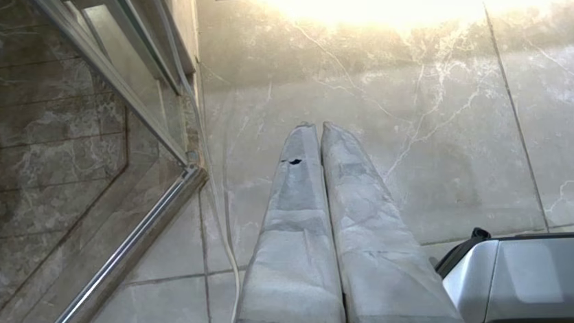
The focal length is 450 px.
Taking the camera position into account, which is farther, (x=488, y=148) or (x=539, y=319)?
(x=488, y=148)

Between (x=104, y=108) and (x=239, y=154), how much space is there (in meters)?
0.254

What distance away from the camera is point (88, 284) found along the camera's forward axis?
67.9cm

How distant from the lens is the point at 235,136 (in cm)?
80.9

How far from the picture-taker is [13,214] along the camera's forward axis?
714mm

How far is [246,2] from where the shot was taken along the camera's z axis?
885 mm

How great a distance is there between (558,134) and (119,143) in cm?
78.8

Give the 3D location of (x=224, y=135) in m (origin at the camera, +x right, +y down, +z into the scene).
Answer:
(-0.117, -0.046, 0.809)

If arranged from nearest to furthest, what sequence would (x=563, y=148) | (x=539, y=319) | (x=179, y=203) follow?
(x=539, y=319), (x=179, y=203), (x=563, y=148)

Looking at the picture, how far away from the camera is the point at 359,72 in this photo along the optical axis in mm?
846

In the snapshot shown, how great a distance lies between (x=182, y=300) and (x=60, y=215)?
0.801 feet

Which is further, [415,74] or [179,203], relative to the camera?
[415,74]

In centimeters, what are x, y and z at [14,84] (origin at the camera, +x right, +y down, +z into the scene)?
(-49.6, -13.9, 78.8)

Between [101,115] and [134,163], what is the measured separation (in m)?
0.112

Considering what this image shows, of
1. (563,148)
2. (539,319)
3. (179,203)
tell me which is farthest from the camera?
(563,148)

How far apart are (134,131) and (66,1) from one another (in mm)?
447

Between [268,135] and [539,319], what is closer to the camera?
[539,319]

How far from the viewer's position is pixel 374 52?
0.858 meters

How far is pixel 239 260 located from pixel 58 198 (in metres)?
0.318

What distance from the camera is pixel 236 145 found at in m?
0.804

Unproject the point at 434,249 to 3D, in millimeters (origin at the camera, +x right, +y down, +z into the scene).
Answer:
(232, 142, 711)

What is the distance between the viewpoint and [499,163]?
800mm

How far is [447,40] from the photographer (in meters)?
0.866
